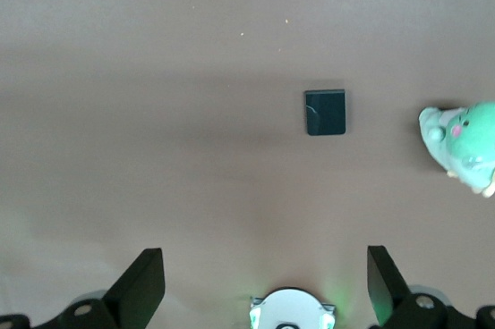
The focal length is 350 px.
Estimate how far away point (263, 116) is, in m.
0.66
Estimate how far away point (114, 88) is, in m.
0.67
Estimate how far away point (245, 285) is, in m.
0.78
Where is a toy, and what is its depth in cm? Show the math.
Location: (478, 141)
Edges: (470, 106), (479, 192)
Span in the image = √((479 − 470)² + (192 − 106)²) = 86 px
True span ≈ 12.4 cm
Depth = focal length × true span ÷ span in the image = 350 × 12.4 ÷ 86 = 50.5 cm
